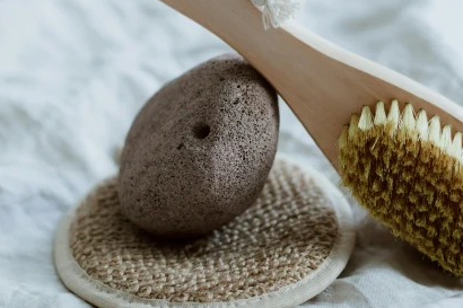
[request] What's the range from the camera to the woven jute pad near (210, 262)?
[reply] Approximately 48.7 cm
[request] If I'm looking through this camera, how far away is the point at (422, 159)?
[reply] Approximately 47.3 cm
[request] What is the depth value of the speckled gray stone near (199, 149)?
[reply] Approximately 48.2 cm
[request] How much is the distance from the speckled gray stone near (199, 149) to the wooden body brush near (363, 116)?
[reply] Approximately 6.9 cm
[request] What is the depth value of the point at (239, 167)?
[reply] Approximately 48.7 cm
